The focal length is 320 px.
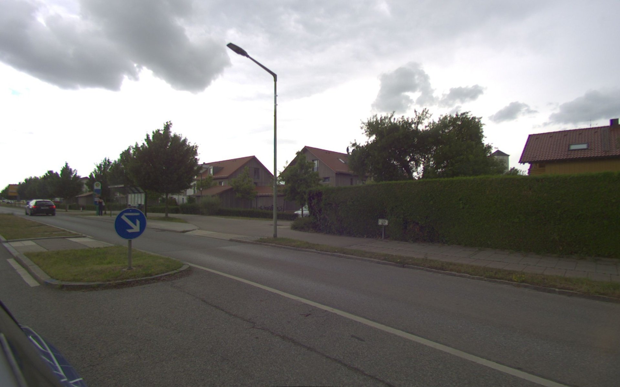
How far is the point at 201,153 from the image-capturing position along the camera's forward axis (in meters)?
25.5

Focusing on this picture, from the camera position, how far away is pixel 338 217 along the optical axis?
12802 millimetres

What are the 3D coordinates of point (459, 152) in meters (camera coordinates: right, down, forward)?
(7.12, -1.82, 14.92)

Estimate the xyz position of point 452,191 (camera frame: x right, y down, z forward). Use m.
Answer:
(4.46, -0.03, 9.74)

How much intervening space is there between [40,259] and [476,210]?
11.3 m

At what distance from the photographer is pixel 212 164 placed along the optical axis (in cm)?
7159

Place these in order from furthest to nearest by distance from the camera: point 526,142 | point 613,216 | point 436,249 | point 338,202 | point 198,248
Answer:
point 526,142, point 338,202, point 198,248, point 436,249, point 613,216

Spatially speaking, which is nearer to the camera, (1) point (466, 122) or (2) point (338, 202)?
(2) point (338, 202)

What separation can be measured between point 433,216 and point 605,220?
399 cm

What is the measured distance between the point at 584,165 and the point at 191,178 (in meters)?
30.0

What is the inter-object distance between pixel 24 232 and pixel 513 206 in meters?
19.2

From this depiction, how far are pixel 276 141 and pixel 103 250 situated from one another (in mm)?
6524

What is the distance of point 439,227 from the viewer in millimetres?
10186

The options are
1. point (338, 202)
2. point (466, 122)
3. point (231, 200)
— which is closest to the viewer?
point (338, 202)

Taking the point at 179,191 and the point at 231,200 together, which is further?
the point at 231,200

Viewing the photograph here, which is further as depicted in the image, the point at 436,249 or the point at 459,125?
the point at 459,125

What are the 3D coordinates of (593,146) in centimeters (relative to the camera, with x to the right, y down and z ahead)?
(2231, -349, 2499)

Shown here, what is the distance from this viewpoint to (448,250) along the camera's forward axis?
975 cm

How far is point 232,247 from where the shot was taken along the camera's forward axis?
1108 cm

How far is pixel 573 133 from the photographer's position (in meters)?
28.0

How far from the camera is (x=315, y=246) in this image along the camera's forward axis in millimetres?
10484

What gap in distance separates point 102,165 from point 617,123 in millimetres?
50139

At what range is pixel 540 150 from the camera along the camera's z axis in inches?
1077
